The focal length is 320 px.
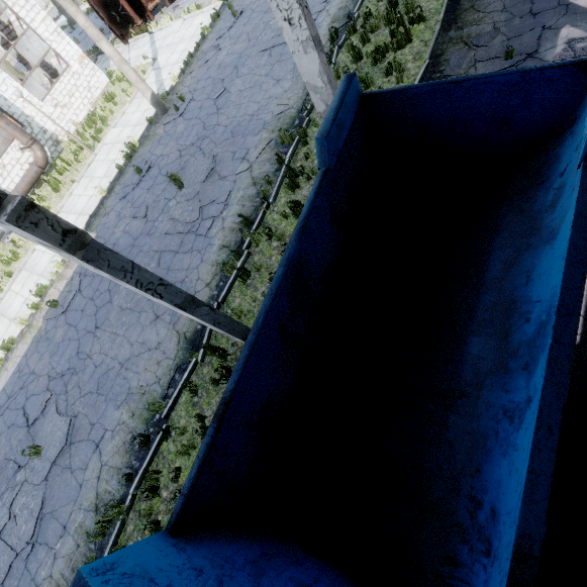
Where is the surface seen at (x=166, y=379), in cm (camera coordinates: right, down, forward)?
(-312, 209, 794)

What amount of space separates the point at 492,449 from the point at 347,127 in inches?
158

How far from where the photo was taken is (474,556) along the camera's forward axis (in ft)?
8.65

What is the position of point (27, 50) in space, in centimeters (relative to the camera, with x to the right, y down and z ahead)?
(-1629, -1494, 1990)

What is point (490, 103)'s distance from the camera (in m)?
3.85

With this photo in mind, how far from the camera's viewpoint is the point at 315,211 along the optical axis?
408cm

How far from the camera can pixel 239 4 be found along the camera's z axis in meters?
15.6

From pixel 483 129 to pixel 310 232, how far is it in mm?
2648

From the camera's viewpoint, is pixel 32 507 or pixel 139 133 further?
pixel 139 133

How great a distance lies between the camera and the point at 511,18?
7.66 metres

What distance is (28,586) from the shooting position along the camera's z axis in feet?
24.0

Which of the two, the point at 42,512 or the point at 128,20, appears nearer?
the point at 42,512

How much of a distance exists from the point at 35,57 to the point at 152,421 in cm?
2524

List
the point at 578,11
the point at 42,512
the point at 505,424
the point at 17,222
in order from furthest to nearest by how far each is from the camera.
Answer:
the point at 42,512 > the point at 578,11 > the point at 17,222 > the point at 505,424

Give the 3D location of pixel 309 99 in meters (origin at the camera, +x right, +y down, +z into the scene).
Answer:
(0.48, -5.79, 9.62)

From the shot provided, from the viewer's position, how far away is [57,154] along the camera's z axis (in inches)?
730

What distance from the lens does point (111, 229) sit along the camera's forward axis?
1223 centimetres

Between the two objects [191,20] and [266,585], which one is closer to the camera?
[266,585]

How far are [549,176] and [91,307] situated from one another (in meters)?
12.0

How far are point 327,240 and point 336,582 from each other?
12.2 ft

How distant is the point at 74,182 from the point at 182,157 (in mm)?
7312

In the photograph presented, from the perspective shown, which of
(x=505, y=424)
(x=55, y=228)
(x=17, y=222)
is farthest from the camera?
(x=55, y=228)

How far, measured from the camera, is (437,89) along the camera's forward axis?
12.9ft
